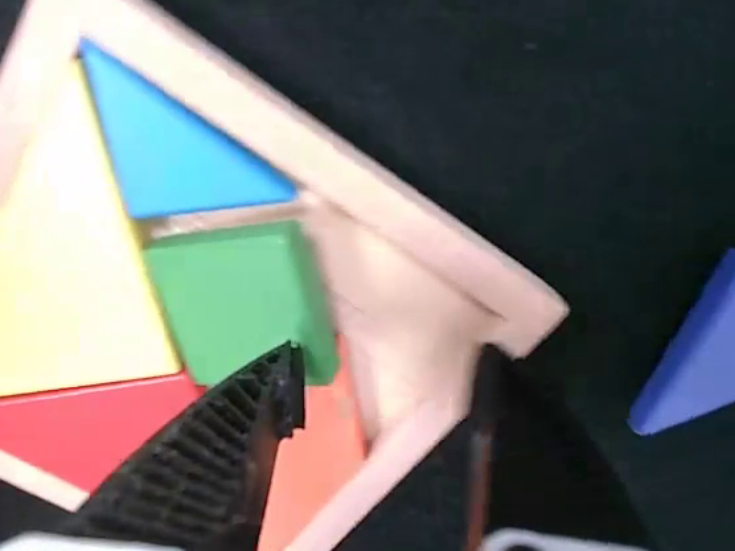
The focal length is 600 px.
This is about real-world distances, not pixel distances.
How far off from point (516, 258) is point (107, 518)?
3.81 inches

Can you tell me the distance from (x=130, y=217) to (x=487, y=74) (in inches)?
3.18

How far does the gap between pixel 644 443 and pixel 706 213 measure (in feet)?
0.206

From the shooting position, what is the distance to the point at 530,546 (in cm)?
7.8

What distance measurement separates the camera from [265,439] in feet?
0.342

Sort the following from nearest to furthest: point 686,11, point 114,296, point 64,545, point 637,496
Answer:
point 64,545 → point 686,11 → point 114,296 → point 637,496

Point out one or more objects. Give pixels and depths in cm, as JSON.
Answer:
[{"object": "light blue triangle", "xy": [175, 148], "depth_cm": 12.1}, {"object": "yellow triangle", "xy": [50, 292], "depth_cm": 13.7}, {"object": "green square", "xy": [242, 300], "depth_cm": 13.3}, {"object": "red triangle", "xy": [76, 424], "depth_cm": 15.3}, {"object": "tray", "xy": [460, 260], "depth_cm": 13.4}]

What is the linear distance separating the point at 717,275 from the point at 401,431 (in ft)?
0.269

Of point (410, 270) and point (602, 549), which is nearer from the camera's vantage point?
point (602, 549)

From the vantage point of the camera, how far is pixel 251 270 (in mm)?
129

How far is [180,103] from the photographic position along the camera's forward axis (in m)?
0.119

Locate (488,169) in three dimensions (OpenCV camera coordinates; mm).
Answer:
(26, -23, 129)

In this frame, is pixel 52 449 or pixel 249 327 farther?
pixel 52 449

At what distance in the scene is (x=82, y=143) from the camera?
0.402 ft

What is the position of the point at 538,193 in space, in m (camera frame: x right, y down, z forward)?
(0.037, -0.018, 0.132)

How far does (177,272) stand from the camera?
13.2 centimetres

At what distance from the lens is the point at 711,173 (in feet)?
0.425

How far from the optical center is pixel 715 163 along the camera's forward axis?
0.129 metres
